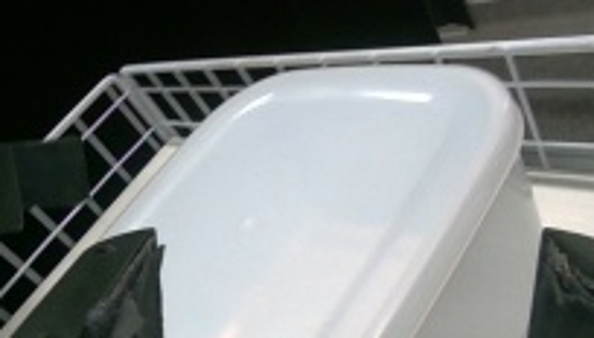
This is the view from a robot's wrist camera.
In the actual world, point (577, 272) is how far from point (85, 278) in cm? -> About 6.7 centimetres.
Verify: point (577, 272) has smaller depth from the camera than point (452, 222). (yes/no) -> Yes.
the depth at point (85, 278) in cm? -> About 8.5 centimetres.
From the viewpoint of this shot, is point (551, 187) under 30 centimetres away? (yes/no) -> No.
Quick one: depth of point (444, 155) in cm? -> About 30.5 centimetres.
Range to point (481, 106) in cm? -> About 31.7 centimetres.
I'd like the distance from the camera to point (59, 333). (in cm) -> About 7.0 centimetres.
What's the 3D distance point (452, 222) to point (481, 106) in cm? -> About 7.1 centimetres.
